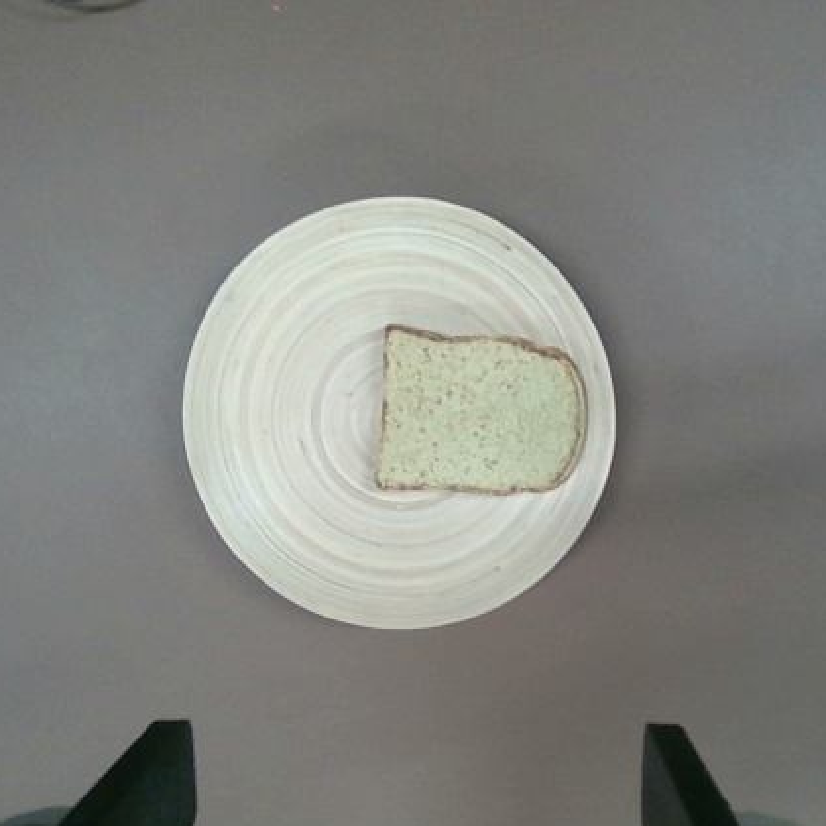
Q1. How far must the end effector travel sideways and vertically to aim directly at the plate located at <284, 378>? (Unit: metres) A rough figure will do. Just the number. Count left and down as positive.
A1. [0.12, -0.10]

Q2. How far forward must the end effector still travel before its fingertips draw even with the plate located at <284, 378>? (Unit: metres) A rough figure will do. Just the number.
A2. 0.39

